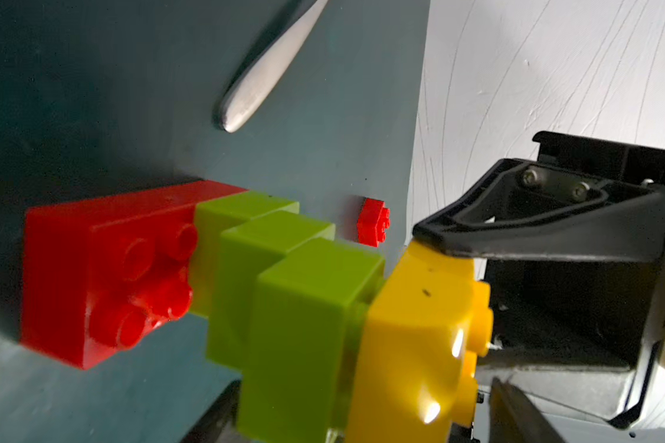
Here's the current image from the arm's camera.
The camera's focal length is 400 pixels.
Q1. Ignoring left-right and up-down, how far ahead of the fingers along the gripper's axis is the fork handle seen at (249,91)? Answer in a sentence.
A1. In the gripper's forward direction, the gap from the tips to the fork handle seen at (249,91) measures 9.6 cm.

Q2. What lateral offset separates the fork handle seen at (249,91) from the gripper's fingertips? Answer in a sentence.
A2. To line the gripper up with the fork handle seen at (249,91), it needs to move 5.1 cm left.

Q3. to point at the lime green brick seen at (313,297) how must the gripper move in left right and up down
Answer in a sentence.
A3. The in-plane displacement between the gripper axis and the lime green brick seen at (313,297) amounts to 1.2 cm left and 3.7 cm up.

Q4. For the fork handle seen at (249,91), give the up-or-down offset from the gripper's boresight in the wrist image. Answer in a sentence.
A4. To bring the jaws onto the fork handle seen at (249,91) vertically in the wrist view, the gripper should travel 4.5 cm up.

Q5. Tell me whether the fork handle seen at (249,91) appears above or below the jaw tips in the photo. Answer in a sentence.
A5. In the photo, the fork handle seen at (249,91) is above the jaw tips.

